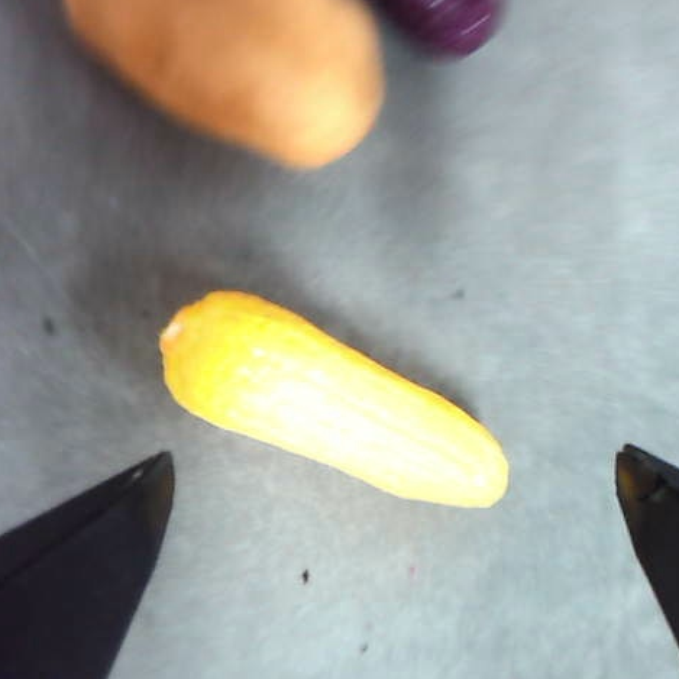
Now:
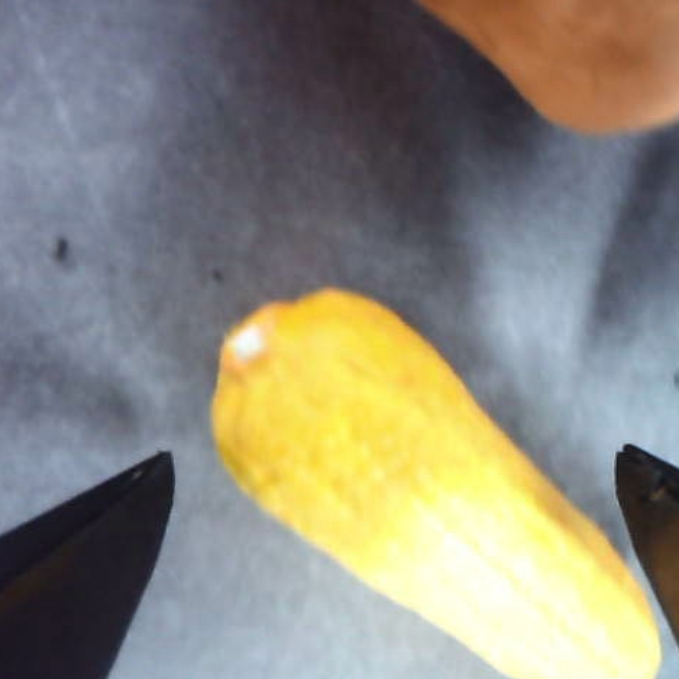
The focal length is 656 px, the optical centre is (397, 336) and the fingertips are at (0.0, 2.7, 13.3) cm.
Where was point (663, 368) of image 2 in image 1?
[447, 290]
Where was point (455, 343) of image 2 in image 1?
[308, 311]
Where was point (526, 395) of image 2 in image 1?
[366, 331]
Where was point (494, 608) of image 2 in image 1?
[369, 438]
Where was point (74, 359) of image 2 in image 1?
[73, 389]
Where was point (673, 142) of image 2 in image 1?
[393, 156]
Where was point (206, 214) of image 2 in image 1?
[127, 280]
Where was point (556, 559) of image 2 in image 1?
[398, 400]
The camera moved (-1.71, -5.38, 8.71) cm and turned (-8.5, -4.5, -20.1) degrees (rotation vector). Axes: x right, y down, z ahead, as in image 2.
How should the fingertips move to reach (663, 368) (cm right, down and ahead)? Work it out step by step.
In image 1: (447, 290)
Lens distortion: small
Corrected for the turn = (447, 290) rotated by (8.5, 4.5, 20.1) degrees = (530, 221)
Disparity in y = 221 - 368 = -147 px
Pixels from centre = 221 - 336 = -115 px
Depth = (focal length * move down - pixels from centre * move ahead) / disparity = (656 * (-5.38) - (-115) * 8.71) / (-147) = (-3529.28 - (-1001.65)) / (-147) = -2527.63 / (-147) = 17.2 cm
Right of the camera = (x - centre x) * depth / focal length = (663 - 397) * 17.2 / 656 = 7.0 cm
Down from the camera = (y - centre y) * depth / focal length = (368 - 336) * 17.2 / 656 = 0.8 cm
From the fingertips = (right, down, depth) - fingertips = (7.0, 0.8, 17.2) - (0.0, 2.7, 13.3) = (7.0, -1.9, 3.9) cm
Would closing now pinch that exact spot? no
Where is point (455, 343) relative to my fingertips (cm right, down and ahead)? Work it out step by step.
In image 1: (308, 311)
Lens distortion: small
Corrected for the turn = (308, 311) rotated by (8.5, 4.5, 20.1) degrees = (389, 194)
Disparity in y = 194 - 343 = -149 px
Pixels from centre = 194 - 336 = -142 px
Depth = (focal length * move down - pixels from centre * move ahead) / disparity = (656 * (-5.38) - (-142) * 8.71) / (-149) = (-3529.28 - (-1236.82)) / (-149) = -2292.46 / (-149) = 15.4 cm
Right of the camera = (x - centre x) * depth / focal length = (455 - 397) * 15.4 / 656 = 1.4 cm
Down from the camera = (y - centre y) * depth / focal length = (343 - 336) * 15.4 / 656 = 0.2 cm
From the fingertips = (right, down, depth) - fingertips = (1.4, 0.2, 15.4) - (0.0, 2.7, 13.3) = (1.4, -2.5, 2.1) cm
Would closing now pinch that exact spot? no
